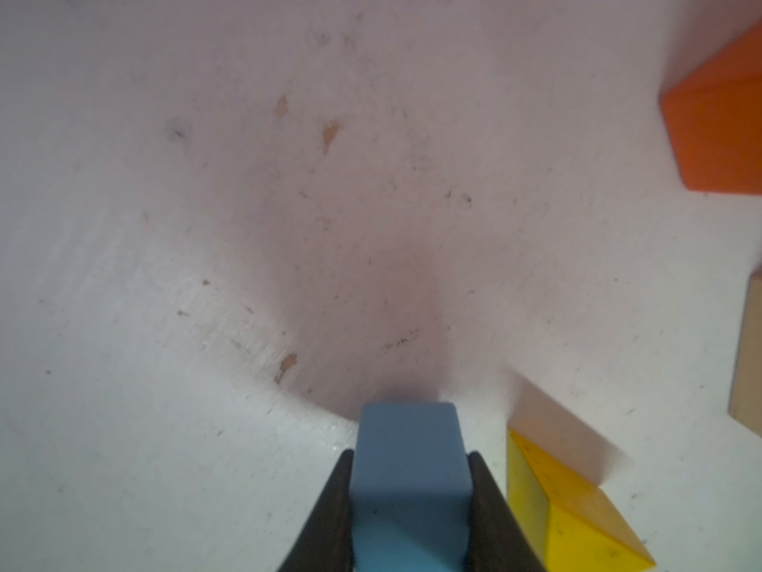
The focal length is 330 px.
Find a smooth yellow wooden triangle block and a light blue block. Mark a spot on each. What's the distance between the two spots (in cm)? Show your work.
Smooth yellow wooden triangle block: pixel (585, 543), depth ≈ 10.0 cm
Light blue block: pixel (410, 475), depth ≈ 7.8 cm
Difference in the image plane ≈ 6.3 cm
Depth difference = 10.0 - 7.8 = 2.2 cm
Straight-line distance = sqrt(difference in the image plane^2 + depth difference^2) = sqrt(6.3^2 + 2.2^2) = 6.7 cm
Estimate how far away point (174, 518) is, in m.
0.11
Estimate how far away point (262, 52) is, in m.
0.07
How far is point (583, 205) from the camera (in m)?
0.10
